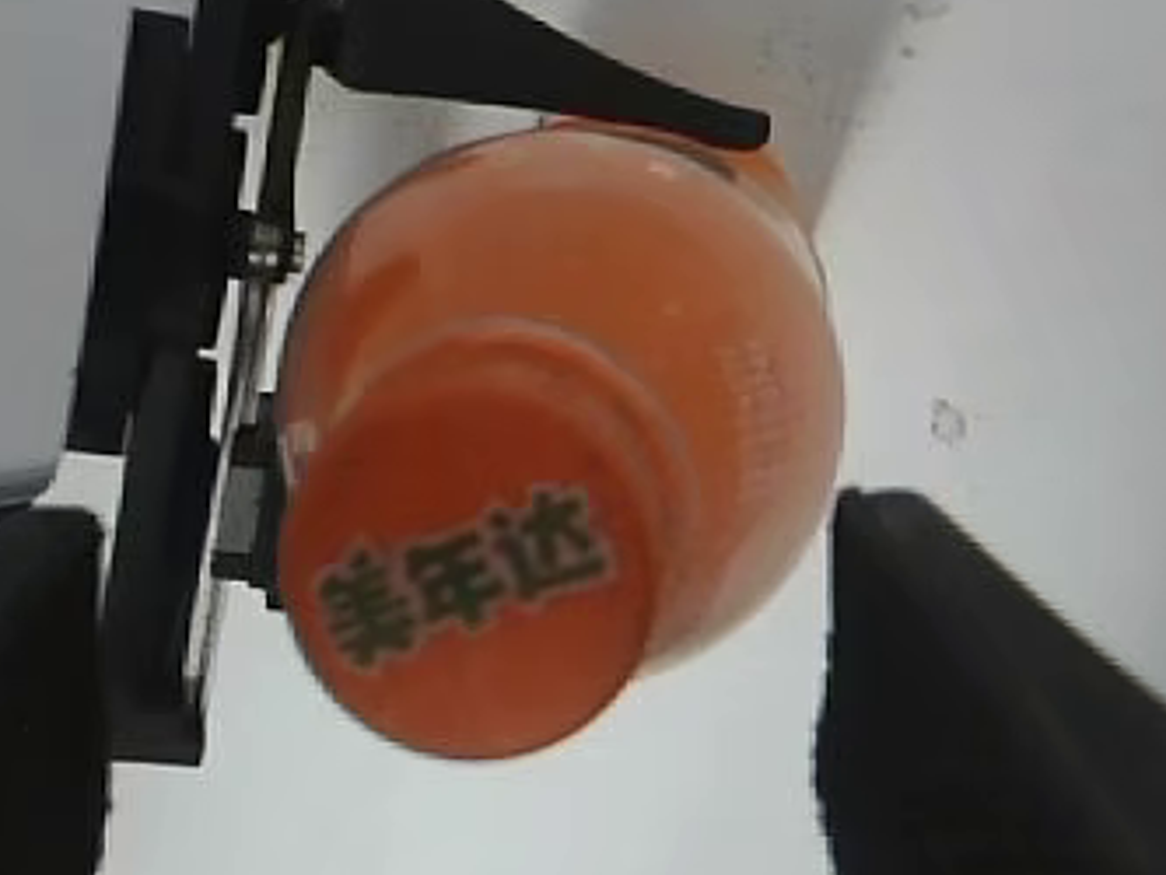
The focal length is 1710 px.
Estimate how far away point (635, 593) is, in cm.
12.4
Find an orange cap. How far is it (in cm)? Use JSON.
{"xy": [470, 533], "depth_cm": 12.5}
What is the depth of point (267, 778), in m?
0.384
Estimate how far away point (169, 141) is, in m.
0.234
